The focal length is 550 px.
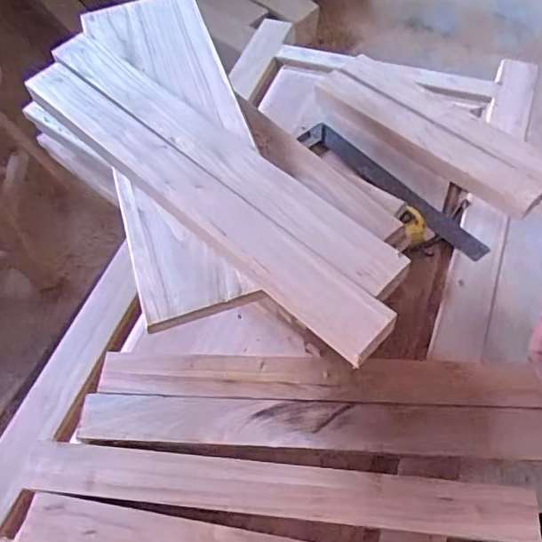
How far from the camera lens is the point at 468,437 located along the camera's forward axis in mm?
530

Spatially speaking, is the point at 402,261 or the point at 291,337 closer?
the point at 402,261

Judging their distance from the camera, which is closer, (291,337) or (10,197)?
(291,337)

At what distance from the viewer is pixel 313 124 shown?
79.5cm

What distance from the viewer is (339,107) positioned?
79.4 centimetres

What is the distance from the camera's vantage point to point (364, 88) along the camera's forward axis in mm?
799

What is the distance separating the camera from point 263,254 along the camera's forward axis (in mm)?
463

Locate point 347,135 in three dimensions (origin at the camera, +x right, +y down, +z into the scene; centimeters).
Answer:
(11.0, -19.4, 78.4)

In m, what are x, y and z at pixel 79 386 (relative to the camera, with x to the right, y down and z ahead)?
(-0.222, 0.134, 0.635)

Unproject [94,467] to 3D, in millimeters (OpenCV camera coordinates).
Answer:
(-172, 192, 533)

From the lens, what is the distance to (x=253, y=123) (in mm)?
618

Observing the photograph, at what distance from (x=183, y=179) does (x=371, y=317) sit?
0.724 ft

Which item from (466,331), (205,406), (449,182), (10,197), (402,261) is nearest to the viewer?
(402,261)

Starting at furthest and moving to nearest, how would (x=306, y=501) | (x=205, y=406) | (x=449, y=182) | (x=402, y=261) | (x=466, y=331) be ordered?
(x=449, y=182)
(x=466, y=331)
(x=205, y=406)
(x=306, y=501)
(x=402, y=261)

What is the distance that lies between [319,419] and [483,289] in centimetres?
25.8

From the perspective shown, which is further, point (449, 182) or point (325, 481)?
point (449, 182)

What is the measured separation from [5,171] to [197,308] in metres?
1.05

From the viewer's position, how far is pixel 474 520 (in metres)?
0.49

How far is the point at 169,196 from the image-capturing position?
50.7 centimetres

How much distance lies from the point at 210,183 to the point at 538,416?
38.9cm

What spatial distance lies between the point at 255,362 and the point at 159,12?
0.45 m

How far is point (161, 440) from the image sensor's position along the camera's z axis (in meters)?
0.54

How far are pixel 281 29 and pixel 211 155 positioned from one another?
0.48 meters
